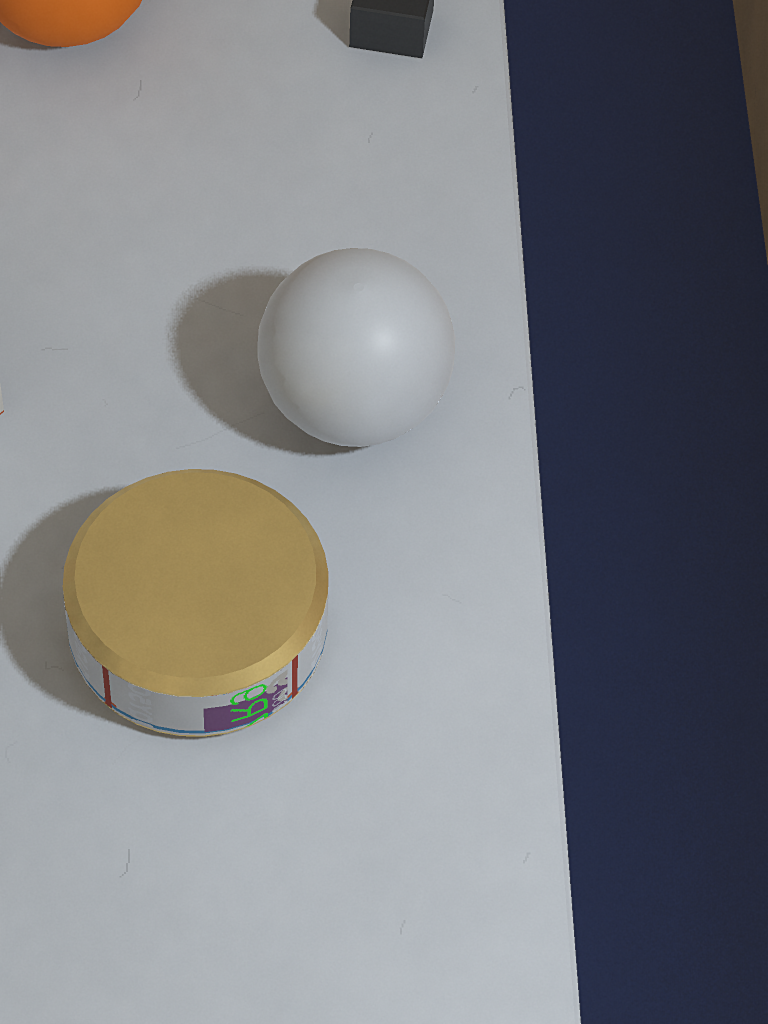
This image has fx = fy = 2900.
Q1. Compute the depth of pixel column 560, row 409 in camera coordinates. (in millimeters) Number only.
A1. 2010

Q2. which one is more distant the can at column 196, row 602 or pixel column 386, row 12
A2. pixel column 386, row 12

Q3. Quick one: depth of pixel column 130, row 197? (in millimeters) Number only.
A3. 1050

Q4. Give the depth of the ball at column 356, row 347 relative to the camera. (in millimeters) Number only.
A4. 943

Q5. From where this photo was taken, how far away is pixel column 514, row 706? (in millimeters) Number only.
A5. 941

